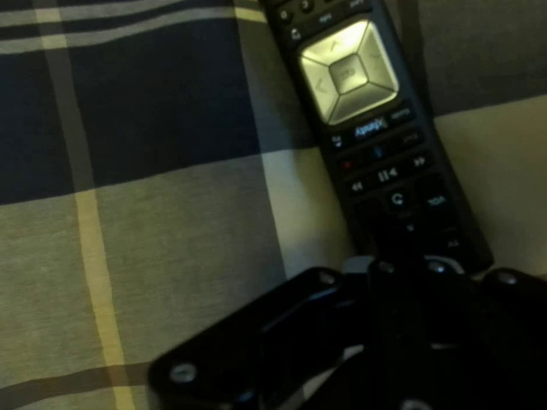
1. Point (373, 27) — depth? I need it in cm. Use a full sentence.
Along the camera's viewing axis, point (373, 27) is 16.9cm out.
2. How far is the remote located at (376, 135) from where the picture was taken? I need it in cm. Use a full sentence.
Along the camera's viewing axis, the remote located at (376, 135) is 16.8cm out.
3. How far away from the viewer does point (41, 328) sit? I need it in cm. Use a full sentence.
Point (41, 328) sits 18.6cm from the camera.
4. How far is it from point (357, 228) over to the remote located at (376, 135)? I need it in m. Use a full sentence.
The distance from point (357, 228) to the remote located at (376, 135) is 0.038m.
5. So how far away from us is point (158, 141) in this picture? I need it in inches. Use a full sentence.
The estimated depth of point (158, 141) from the camera is 7.4in.
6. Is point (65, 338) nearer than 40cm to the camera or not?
Yes.
